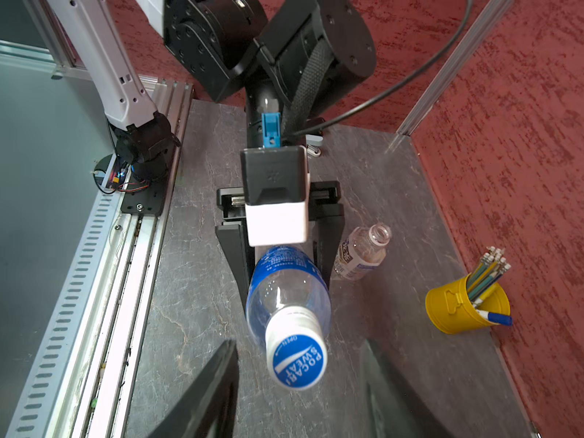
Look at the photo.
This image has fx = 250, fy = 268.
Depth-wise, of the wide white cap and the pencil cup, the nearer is the wide white cap.
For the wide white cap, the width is 3 cm.
